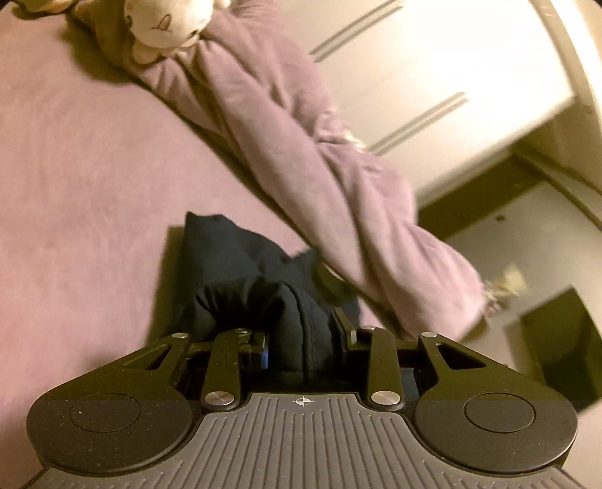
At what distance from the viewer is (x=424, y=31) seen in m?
1.30

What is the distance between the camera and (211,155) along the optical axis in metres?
0.46

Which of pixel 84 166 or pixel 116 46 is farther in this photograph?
pixel 116 46

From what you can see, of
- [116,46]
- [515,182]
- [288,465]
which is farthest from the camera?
[515,182]

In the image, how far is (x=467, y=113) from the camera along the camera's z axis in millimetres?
1575

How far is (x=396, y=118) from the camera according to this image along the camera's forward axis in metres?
1.71

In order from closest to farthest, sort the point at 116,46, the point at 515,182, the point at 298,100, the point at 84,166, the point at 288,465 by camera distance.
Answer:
the point at 288,465 < the point at 84,166 < the point at 116,46 < the point at 298,100 < the point at 515,182

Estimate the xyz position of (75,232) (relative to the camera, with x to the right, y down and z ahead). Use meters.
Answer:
(-0.223, -0.017, 0.211)

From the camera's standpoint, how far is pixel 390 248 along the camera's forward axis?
22.95 inches

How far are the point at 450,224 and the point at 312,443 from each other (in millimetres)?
3514

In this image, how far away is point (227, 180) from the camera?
0.46m

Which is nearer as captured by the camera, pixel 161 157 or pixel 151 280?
pixel 151 280

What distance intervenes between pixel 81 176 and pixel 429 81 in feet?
6.54

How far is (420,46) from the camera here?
4.522ft

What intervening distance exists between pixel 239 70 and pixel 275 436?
20.68 inches

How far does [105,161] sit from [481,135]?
86.69 inches

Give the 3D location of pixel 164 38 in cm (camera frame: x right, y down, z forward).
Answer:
(-21.1, -32.6, 30.4)

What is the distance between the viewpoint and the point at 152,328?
240mm

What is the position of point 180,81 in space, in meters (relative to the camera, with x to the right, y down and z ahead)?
(-0.215, -0.297, 0.401)

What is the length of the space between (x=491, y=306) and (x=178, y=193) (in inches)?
84.10

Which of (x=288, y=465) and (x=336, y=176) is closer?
(x=288, y=465)

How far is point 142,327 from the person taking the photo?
0.757ft

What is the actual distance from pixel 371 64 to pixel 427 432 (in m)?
1.99
